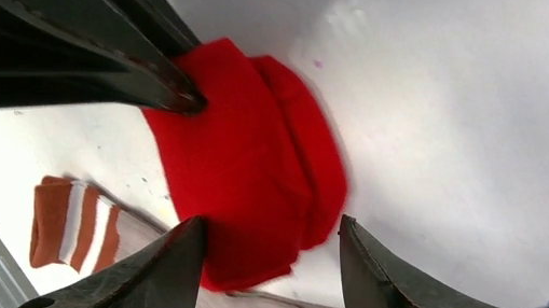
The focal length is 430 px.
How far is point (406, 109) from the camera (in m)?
0.14
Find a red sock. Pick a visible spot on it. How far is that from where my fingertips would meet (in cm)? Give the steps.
Where the fingertips would meet: pixel (270, 228), depth: about 14.9 cm
Red sock: pixel (306, 124), depth: about 15.3 cm
Forward = object depth - fingertip depth = 15.3 - 14.9 = 0.4 cm
Right of the fingertips: about 1.3 cm
Down from the fingertips: about -3.7 cm
Distance = sqrt(forward^2 + right^2 + down^2) = sqrt(0.4^2 + 1.3^2 + (-3.7)^2) = 3.9 cm
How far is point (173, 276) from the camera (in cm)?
11.1
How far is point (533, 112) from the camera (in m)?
0.13
